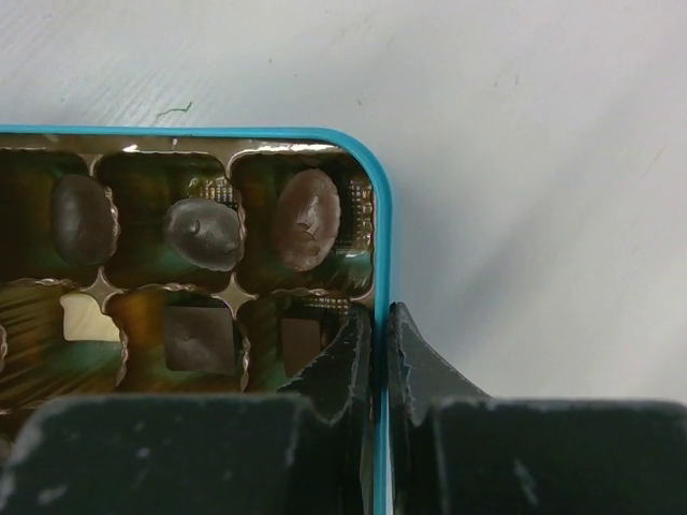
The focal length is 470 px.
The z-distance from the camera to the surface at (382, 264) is 137 millimeters.
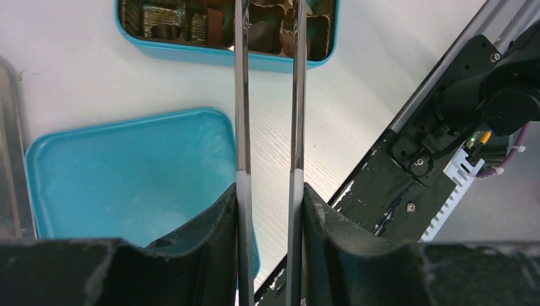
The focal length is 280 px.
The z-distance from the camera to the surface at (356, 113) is 317 millimeters.
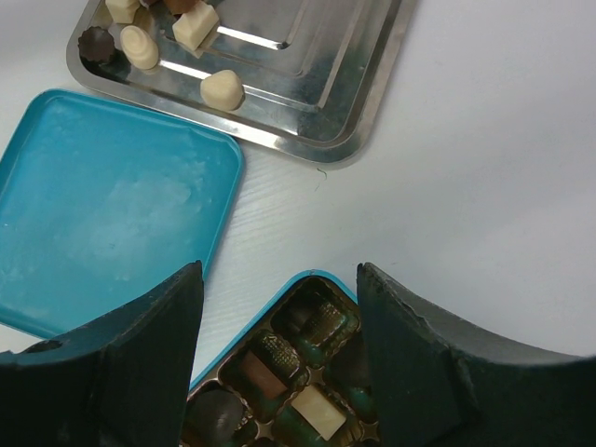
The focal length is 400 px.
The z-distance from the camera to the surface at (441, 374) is 70 millimeters.
